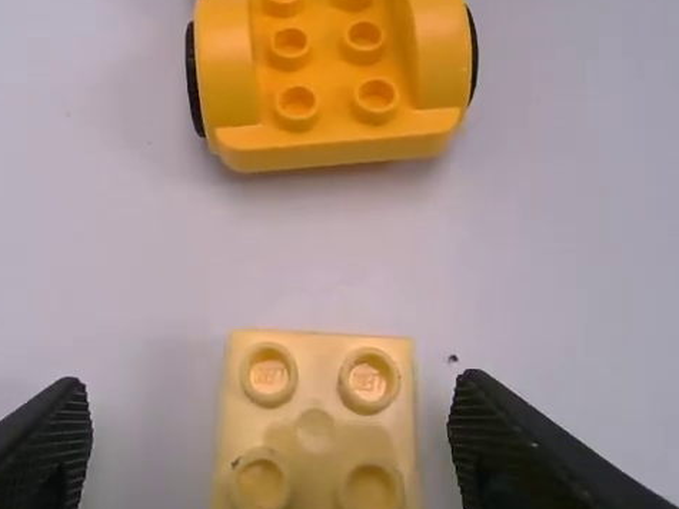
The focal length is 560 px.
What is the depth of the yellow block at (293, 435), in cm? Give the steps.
Physical size ≈ 3.1 cm
Opposite edges: (219, 435), (415, 435)
Size in the image = 415 − 219 = 196 px
Distance = focal length × physical size ÷ size in the image = 560 × 3.1 ÷ 196 = 8.9 cm
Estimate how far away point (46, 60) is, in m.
0.154
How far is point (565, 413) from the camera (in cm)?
10.7
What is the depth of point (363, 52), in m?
0.119
